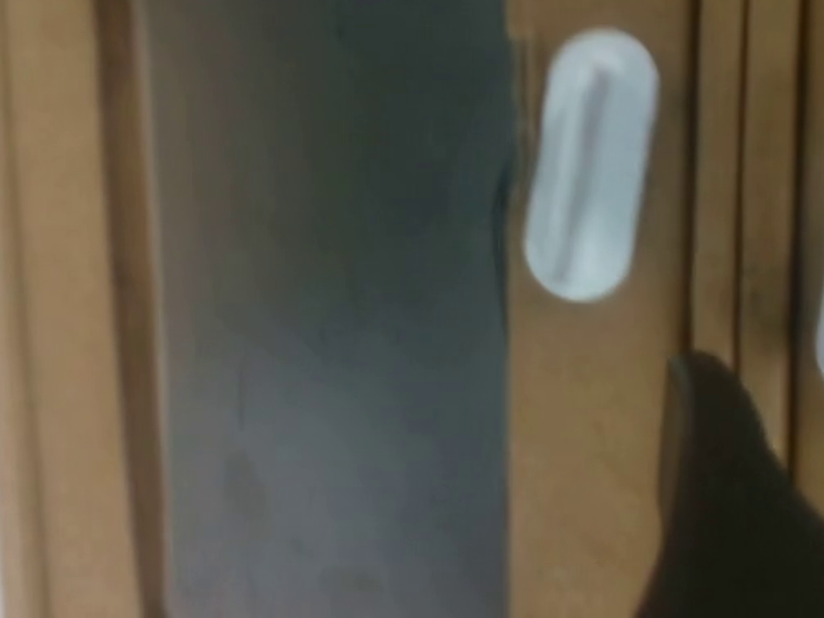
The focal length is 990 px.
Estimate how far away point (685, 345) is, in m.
0.133
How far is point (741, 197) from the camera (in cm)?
12.7
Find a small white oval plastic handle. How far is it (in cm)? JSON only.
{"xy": [603, 81], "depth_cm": 13.1}
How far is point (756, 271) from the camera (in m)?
0.127
